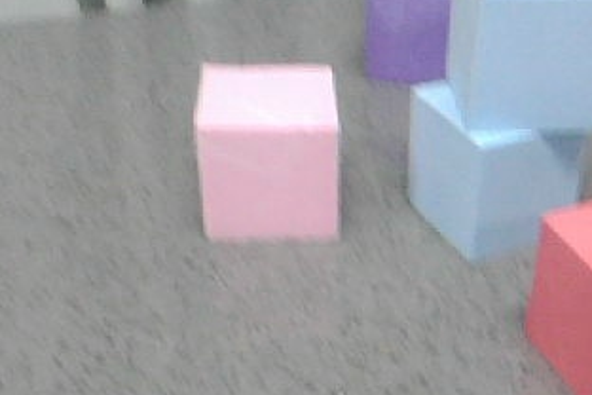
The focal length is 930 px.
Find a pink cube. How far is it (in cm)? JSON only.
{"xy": [264, 118], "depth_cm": 41.1}
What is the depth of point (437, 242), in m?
0.446
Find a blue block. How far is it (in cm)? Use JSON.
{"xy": [534, 29], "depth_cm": 37.9}
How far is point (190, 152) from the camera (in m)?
0.505
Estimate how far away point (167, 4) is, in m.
0.684
